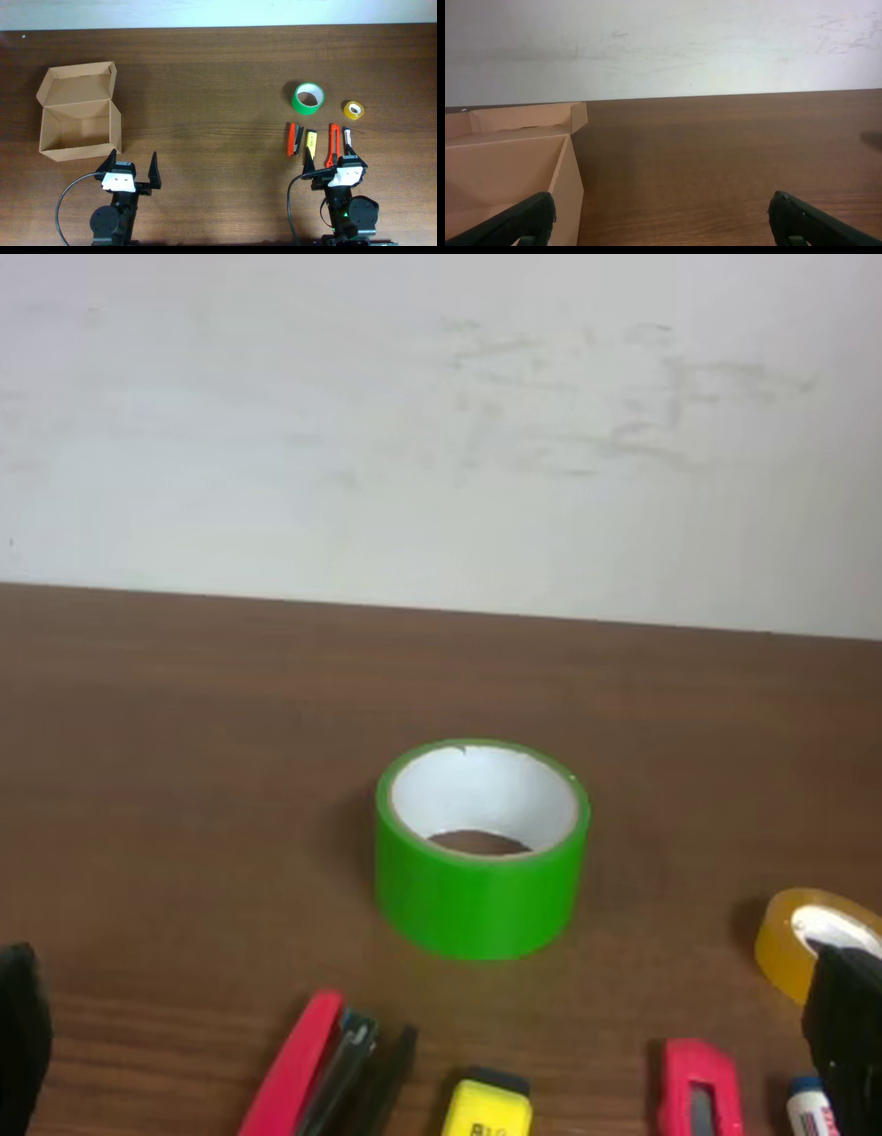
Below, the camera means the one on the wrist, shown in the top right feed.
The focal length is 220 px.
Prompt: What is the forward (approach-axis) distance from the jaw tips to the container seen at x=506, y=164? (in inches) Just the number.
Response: 6.2

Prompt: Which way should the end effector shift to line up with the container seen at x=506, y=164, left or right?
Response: left

